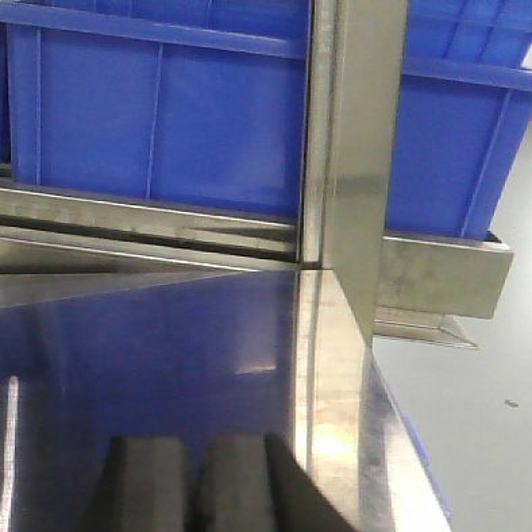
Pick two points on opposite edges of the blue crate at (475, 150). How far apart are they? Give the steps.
Real size ≈ 13.8 cm
Edges: (465, 237), (485, 65)
Apparent size = sqrt((485 - 465)^2 + (237 - 65)^2) = 173 px
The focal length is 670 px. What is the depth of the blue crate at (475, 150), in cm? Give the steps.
Distance from the camera = focal length * real size / apparent size = 670 * 13.8 / 173 = 53.4 cm
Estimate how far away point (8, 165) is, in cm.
62.8
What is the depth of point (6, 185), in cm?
57.3
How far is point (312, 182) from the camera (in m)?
0.51
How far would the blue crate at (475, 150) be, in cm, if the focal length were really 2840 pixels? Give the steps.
Distance from the camera = focal length * real size / apparent size = 2840 * 13.8 / 173 = 226.5 cm
